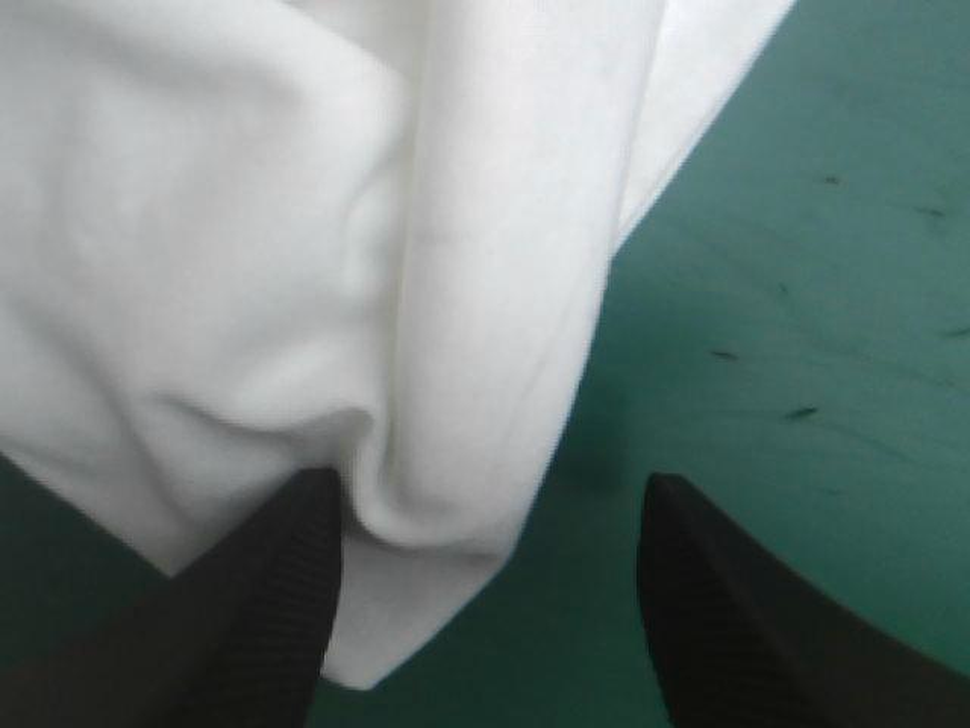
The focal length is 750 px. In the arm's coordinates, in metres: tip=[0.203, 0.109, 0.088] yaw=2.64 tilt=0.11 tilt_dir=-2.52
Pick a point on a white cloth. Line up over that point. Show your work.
White cloth: at (314, 231)
Going straight down, the gripper lands at: (491, 525)
Gap right in the picture ≈ -0.026 m
Gap up in the picture ≈ 0.048 m
Picture right, in the arm's axes = (cos(yaw), sin(yaw)) = (cos(2.64), sin(2.64)) = (-0.877, 0.481)
Picture up, in the arm's axes = (-sin(yaw), cos(yaw)) = (-0.481, -0.877)
Move = gap right × picture right + gap up × picture up = -0.026 × (-0.877, 0.481) + 0.048 × (-0.481, -0.877) = (0.000, -0.055) m
Target = tip + move = (0.203, 0.109) + (0.000, -0.055) = (0.203, 0.054) m
Length of the move = √(0.000² + (-0.055)²) = 0.055 m
Lined up already (within 0.02 m)? 0.055 ≥ 0.02, so no
